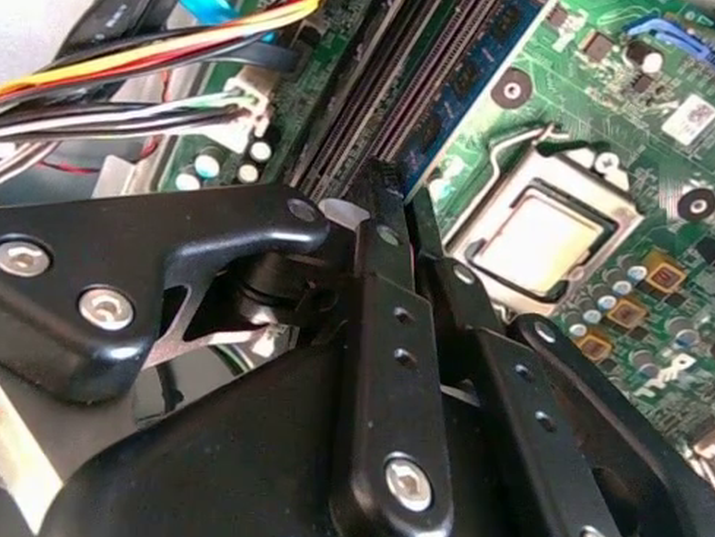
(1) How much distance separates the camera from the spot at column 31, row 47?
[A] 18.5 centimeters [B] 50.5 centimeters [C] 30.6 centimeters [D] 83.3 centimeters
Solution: [A]
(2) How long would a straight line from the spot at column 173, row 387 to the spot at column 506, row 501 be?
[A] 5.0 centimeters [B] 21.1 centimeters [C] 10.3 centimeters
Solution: [B]
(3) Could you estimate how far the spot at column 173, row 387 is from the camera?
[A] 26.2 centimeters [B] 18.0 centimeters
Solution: [A]
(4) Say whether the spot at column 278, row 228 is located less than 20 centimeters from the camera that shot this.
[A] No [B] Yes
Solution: [B]
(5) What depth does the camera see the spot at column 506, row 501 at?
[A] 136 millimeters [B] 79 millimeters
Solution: [B]
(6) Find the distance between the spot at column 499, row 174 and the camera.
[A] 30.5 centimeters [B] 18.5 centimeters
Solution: [B]
